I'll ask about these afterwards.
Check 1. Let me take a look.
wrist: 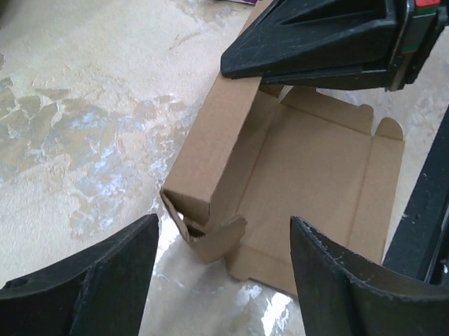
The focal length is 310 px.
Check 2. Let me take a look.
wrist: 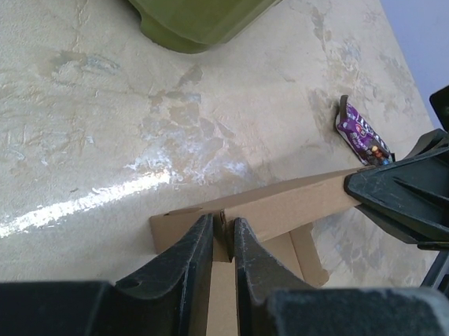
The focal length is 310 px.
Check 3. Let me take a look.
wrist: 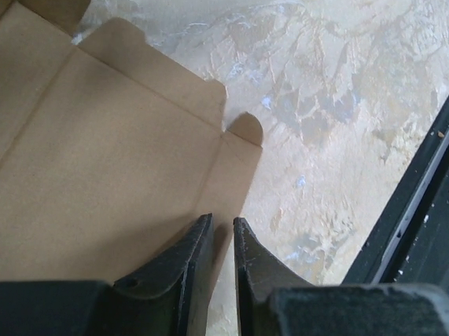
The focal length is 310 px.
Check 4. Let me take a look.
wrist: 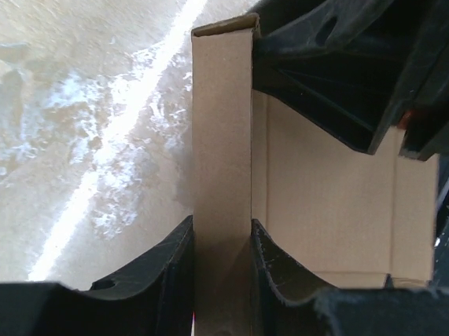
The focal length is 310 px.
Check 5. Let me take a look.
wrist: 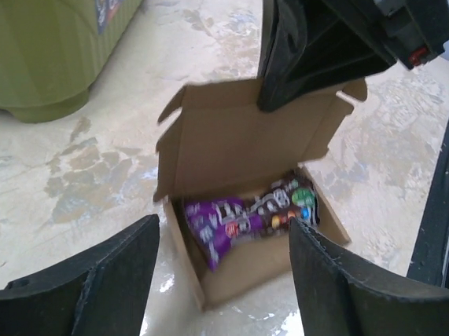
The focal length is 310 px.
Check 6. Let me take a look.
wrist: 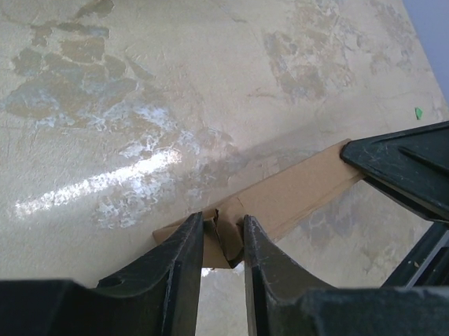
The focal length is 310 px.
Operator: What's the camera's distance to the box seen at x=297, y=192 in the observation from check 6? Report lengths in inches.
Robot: 6.8 in
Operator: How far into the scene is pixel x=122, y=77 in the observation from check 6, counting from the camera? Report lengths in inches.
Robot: 8.9 in
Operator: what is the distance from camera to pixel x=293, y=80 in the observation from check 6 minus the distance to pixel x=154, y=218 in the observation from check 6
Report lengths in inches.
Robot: 4.3 in
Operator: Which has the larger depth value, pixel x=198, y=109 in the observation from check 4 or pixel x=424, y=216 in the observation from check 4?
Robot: pixel x=424, y=216 in the observation from check 4
